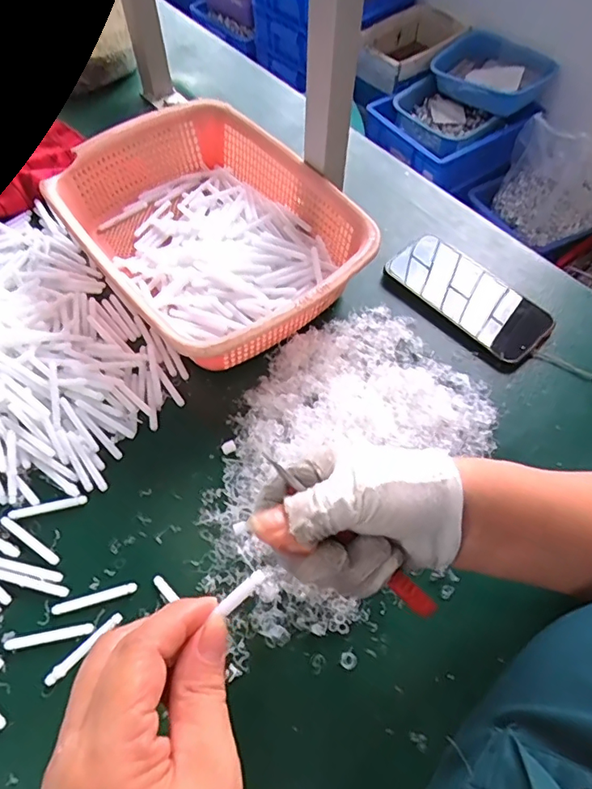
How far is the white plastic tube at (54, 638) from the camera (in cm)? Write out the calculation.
Opposite edges: (2, 646), (94, 627)
Physical span ≈ 6.6 cm
Span in the image = √((94 - 2)² + (646 - 627)²) = 94 px
Focal length ≈ 510 px
Depth = focal length · physical span / span in the image = 510 · 6.6 / 94 = 35.8 cm
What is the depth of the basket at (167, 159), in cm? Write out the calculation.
Opposite edges: (103, 131), (312, 321)
Physical span ≈ 27.4 cm
Span in the image = √((312 - 103)² + (321 - 131)²) = 282 px
Depth = focal length · physical span / span in the image = 510 · 27.4 / 282 = 49.6 cm
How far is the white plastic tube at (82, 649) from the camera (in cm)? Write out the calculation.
Opposite edges: (45, 685), (122, 616)
Physical span ≈ 7.2 cm
Span in the image = √((122 - 45)² + (685 - 616)²) = 103 px
Depth = focal length · physical span / span in the image = 510 · 7.2 / 103 = 35.7 cm
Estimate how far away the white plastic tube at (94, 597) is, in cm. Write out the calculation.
Opposite edges: (50, 611), (137, 587)
Physical span ≈ 6.6 cm
Span in the image = √((137 - 50)² + (611 - 587)²) = 90 px
Depth = focal length · physical span / span in the image = 510 · 6.6 / 90 = 37.4 cm
